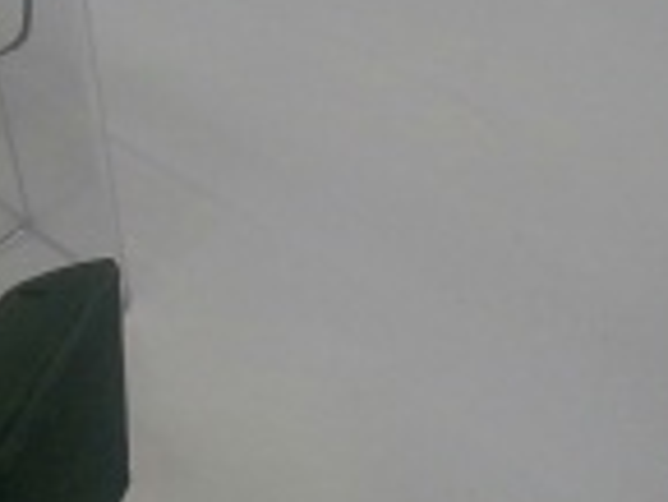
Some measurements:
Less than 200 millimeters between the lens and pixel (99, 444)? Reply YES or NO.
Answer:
YES
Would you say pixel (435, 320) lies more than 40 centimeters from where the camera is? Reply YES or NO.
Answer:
NO
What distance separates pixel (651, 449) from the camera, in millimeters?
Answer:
In camera coordinates, pixel (651, 449) has a depth of 230 millimeters.
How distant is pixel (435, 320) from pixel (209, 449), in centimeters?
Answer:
The direct distance between pixel (209, 449) and pixel (435, 320) works out to 6.7 centimeters.
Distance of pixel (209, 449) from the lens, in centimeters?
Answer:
The camera is separated from pixel (209, 449) by 22.4 centimeters.
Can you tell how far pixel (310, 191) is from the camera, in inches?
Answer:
The estimated depth of pixel (310, 191) from the camera is 11.3 inches.
